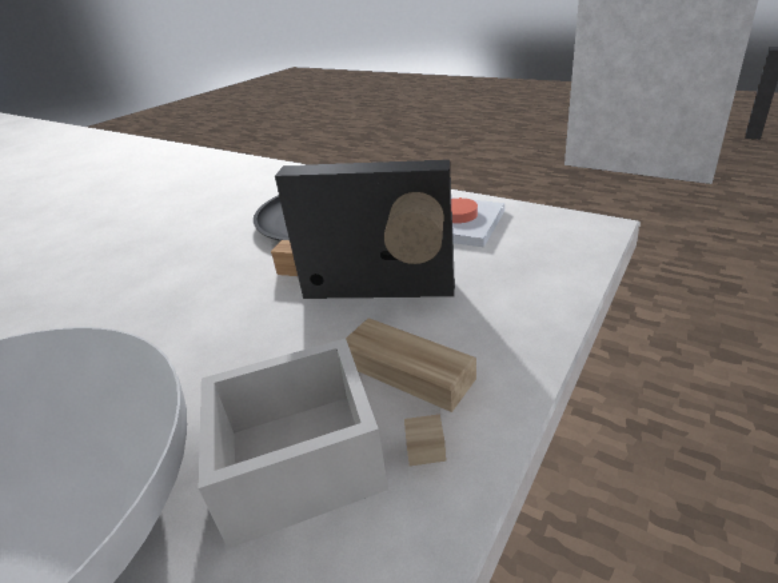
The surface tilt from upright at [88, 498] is 90 degrees.
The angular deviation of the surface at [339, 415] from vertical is 90 degrees.
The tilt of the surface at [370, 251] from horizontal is 90 degrees.
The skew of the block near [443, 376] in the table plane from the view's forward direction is 50 degrees.
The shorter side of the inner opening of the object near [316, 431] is 57 mm.
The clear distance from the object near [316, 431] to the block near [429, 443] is 14 mm.
